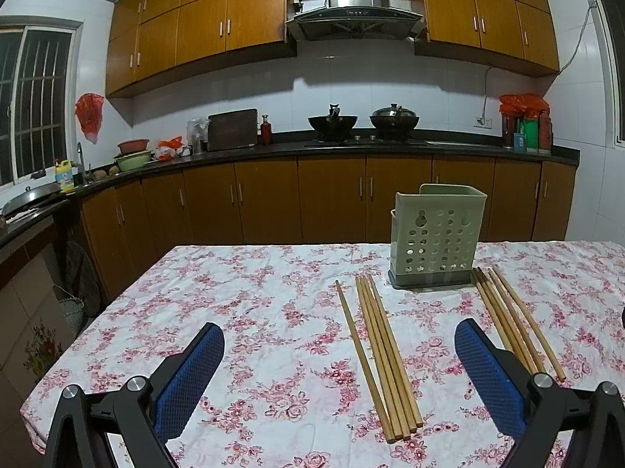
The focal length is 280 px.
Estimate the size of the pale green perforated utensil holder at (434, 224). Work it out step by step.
Real span ~ 15.8 cm
Edges: (435, 286), (439, 184)
Apparent span = sqrt((439 - 435)**2 + (286 - 184)**2) = 102 px
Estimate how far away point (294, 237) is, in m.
1.68
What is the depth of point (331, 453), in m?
0.18
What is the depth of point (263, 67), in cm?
178.6
